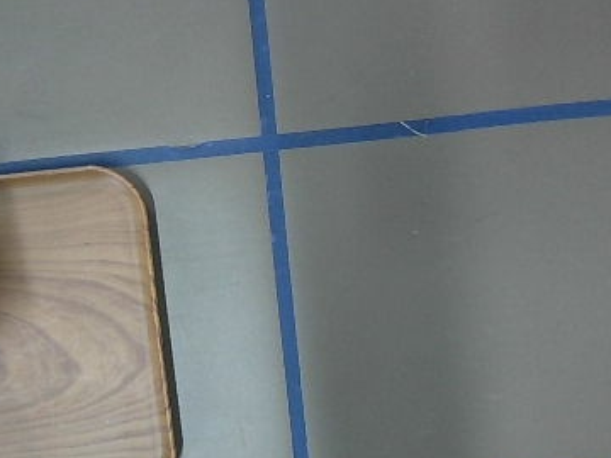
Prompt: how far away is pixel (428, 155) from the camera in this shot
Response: Roughly 507 millimetres.

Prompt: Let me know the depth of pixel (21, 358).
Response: Roughly 501 millimetres.

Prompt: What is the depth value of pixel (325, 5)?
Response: Roughly 496 millimetres.

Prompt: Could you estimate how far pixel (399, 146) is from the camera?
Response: Roughly 505 millimetres.

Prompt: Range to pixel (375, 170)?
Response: Roughly 505 millimetres.

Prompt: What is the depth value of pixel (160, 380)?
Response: Roughly 506 millimetres.

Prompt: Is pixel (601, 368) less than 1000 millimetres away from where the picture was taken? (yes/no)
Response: Yes.

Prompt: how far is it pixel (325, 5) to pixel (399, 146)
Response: Roughly 98 millimetres.

